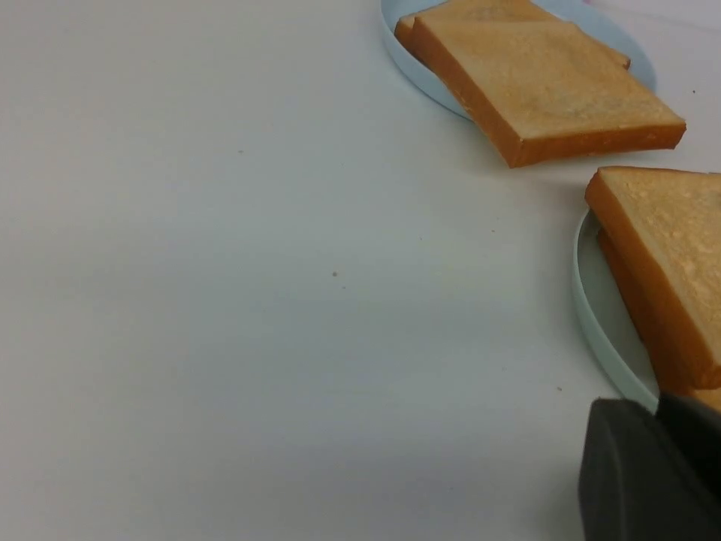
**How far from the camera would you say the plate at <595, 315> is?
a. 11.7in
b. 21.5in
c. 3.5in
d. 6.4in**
a.

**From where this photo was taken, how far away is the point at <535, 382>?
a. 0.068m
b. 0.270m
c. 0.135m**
b.

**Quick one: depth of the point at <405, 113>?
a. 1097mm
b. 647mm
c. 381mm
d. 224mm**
c.

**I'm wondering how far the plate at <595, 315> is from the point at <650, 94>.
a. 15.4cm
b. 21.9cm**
a.

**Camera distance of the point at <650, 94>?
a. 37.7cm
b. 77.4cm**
a.

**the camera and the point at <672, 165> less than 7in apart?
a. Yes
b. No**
b.

